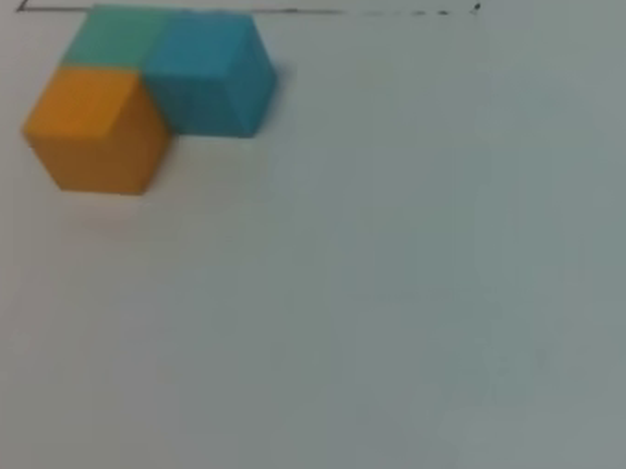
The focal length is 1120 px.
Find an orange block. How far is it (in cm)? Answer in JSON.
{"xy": [95, 130], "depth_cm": 43.6}
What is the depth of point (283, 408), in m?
0.391
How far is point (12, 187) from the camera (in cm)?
47.1
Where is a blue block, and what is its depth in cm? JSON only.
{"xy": [209, 78], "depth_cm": 44.7}
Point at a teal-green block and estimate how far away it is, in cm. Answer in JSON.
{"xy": [119, 34], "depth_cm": 46.7}
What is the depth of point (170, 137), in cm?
47.6
